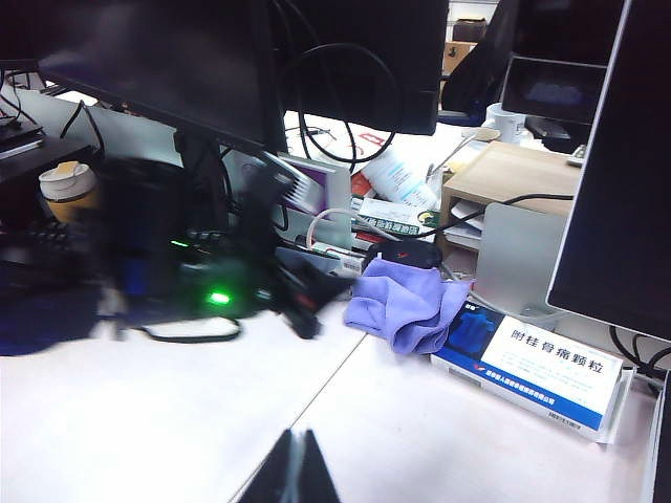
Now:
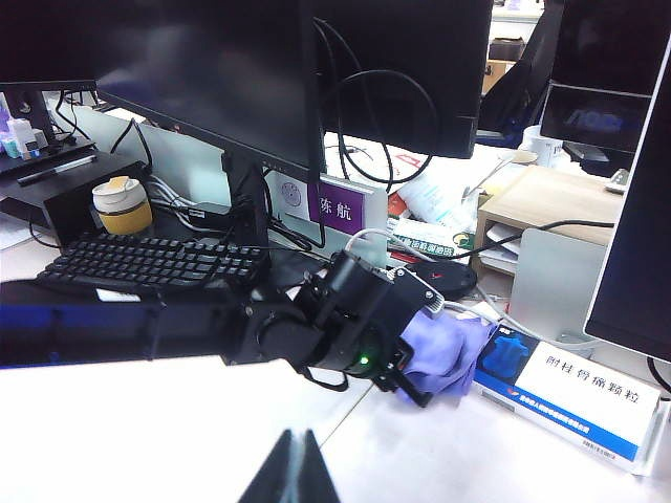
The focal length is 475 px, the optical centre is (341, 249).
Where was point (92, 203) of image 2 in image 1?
[40, 191]
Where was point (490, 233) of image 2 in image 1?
[454, 210]
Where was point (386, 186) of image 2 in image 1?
[349, 165]
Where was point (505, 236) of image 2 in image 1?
[469, 212]
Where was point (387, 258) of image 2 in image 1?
[352, 239]
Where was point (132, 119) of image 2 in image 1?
[81, 102]
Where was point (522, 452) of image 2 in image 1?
[489, 426]
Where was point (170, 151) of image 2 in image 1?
[122, 134]
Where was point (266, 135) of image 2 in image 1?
[219, 111]
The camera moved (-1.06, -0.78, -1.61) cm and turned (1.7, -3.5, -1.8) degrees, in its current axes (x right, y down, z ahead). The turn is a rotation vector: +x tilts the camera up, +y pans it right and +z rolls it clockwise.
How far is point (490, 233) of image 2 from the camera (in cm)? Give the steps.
Match in image 1: (454, 210)
Lens distortion: small
With the camera's turn undone = (454, 210) rotated by (-1.7, 3.5, 1.8) degrees = (486, 228)
Parallax in y = 228 - 233 = -5 px, too small to triangulate
Depth by eye ~ 70.0 cm
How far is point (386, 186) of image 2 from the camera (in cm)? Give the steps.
Match in image 1: (349, 165)
Lens distortion: small
With the camera's turn undone = (349, 165) rotated by (-1.7, 3.5, 1.8) degrees = (380, 180)
Parallax in x = 380 - 386 = -6 px, too small to triangulate
Depth by eye ~ 79.7 cm
